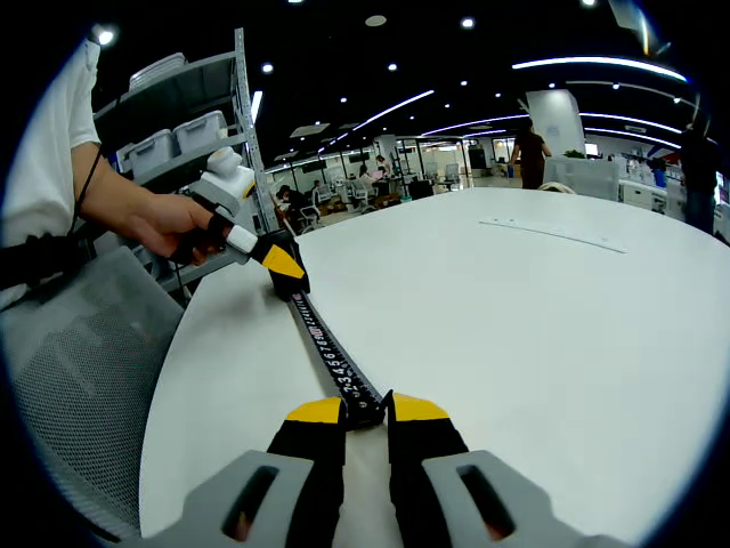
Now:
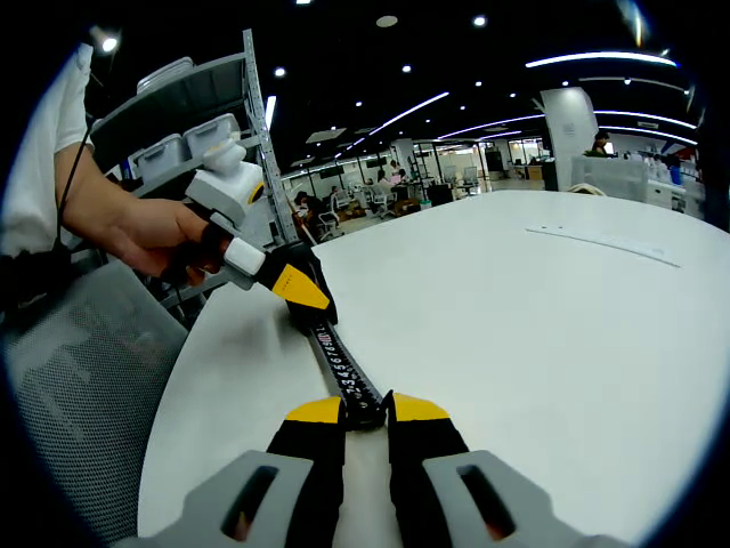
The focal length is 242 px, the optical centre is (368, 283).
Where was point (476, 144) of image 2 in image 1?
[459, 141]
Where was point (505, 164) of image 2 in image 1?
[488, 162]
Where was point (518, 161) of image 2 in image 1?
[501, 159]
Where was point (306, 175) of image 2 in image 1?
[288, 169]
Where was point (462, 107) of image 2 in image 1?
[447, 105]
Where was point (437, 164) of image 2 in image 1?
[419, 161]
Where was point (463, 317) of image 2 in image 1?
[403, 285]
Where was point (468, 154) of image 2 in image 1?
[451, 151]
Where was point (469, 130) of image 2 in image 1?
[453, 128]
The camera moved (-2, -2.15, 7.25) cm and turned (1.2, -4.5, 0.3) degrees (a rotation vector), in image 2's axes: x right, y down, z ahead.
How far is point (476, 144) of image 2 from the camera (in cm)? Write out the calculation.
Same point in image 1: (459, 141)
Lens distortion: too large to triangulate
Depth by eye ≈ 489.6 cm
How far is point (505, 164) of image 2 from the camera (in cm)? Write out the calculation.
Same point in image 1: (488, 162)
Lens distortion: too large to triangulate
Depth by eye ≈ 492.9 cm
